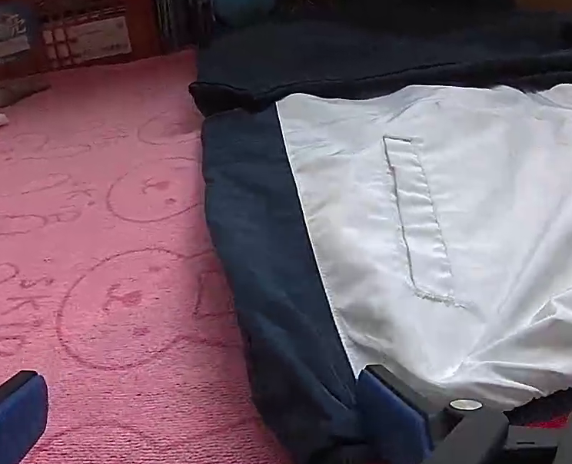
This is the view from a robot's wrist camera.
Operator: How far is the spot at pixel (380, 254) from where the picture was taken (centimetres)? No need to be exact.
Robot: 21 cm
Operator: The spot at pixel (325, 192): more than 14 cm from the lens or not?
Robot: yes
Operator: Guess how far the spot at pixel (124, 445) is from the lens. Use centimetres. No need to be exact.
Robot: 16 cm
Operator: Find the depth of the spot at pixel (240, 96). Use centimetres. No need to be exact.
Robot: 39 cm
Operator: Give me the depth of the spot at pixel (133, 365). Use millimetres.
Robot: 190 mm
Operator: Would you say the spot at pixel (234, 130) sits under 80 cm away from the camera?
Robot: yes
